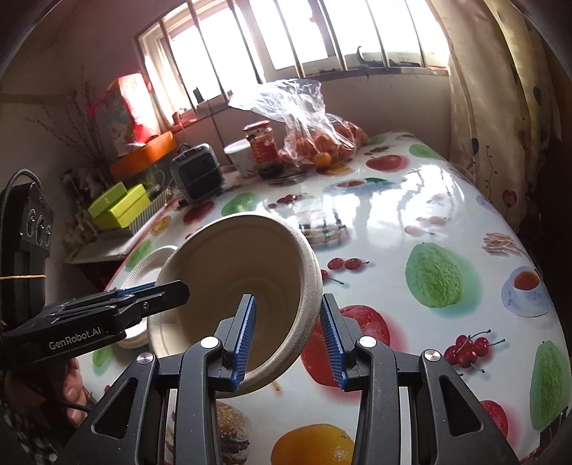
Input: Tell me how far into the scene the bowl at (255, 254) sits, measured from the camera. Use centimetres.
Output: The depth is 17.4 centimetres.
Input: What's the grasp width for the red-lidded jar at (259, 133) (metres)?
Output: Something like 0.057 metres.
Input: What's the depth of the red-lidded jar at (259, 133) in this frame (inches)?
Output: 17.6 inches or so.
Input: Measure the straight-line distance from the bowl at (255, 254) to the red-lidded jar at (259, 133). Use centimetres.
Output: Somewhere around 37.5 centimetres.
